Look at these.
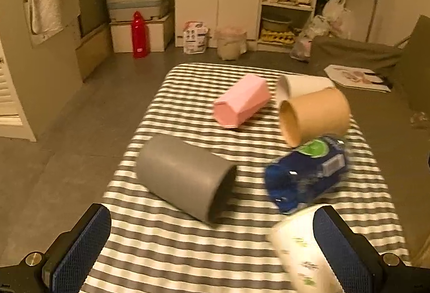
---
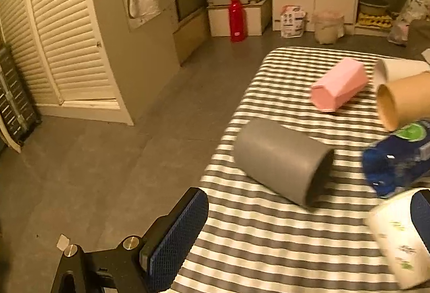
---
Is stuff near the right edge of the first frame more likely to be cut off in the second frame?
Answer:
yes
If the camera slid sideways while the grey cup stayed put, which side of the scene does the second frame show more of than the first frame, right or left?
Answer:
left
